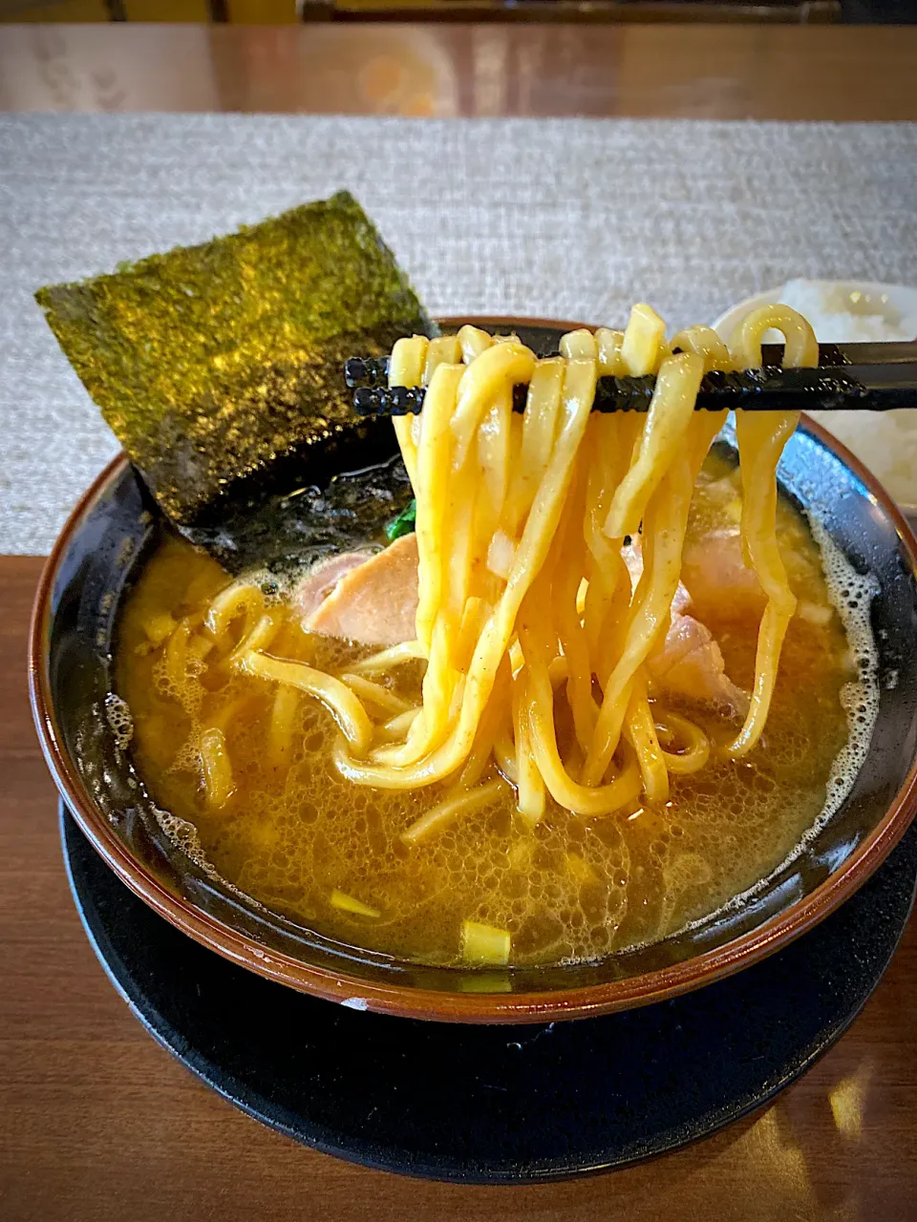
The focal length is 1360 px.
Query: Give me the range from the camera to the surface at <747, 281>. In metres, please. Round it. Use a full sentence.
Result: The surface at <747, 281> has a depth from the camera of 0.43 m.
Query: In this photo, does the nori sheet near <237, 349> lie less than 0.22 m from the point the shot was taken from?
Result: Nope.
